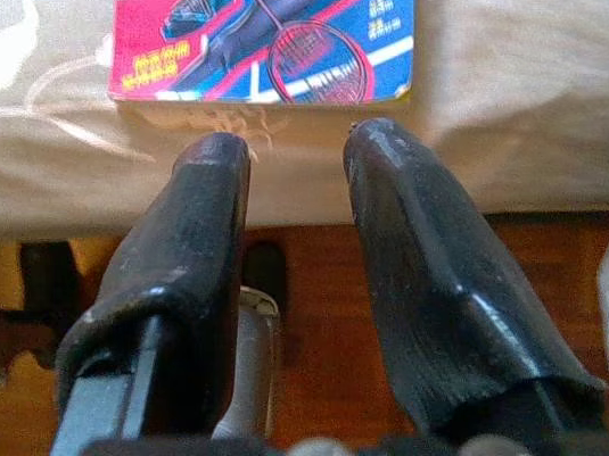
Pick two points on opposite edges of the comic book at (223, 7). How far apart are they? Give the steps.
Physical size: about 14.9 cm
Edge pixels: (115, 7), (413, 7)
Size in pixels = 413 - 115 = 298 px
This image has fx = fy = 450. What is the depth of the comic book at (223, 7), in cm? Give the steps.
Depth = focal length * physical size / size in pixels = 450 * 14.9 / 298 = 22.5 cm
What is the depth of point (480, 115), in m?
0.233
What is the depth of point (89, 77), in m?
0.232
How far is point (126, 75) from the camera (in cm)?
22.9
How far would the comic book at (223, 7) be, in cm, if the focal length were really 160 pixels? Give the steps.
Depth = focal length * physical size / size in pixels = 160 * 14.9 / 298 = 8.0 cm
